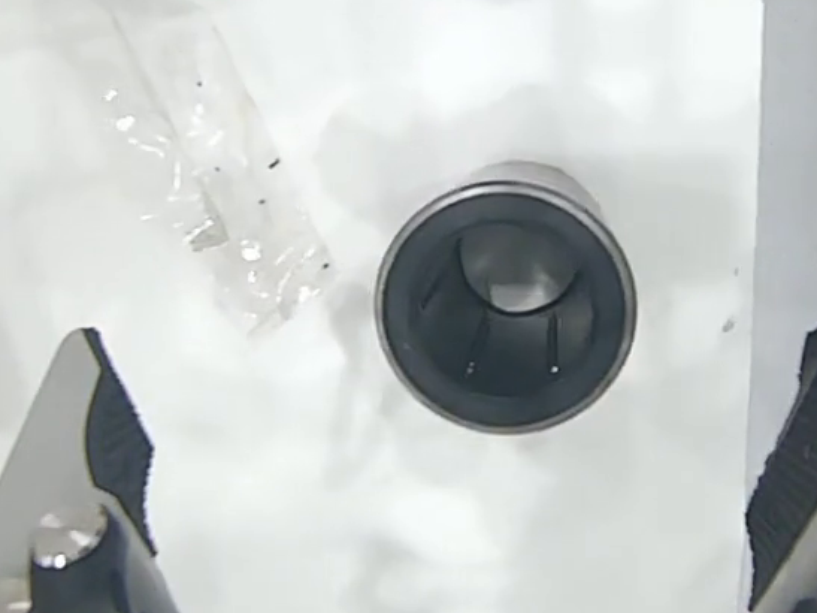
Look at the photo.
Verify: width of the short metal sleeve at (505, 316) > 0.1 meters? No
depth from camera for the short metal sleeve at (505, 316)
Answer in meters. I'd estimate 0.151 meters.
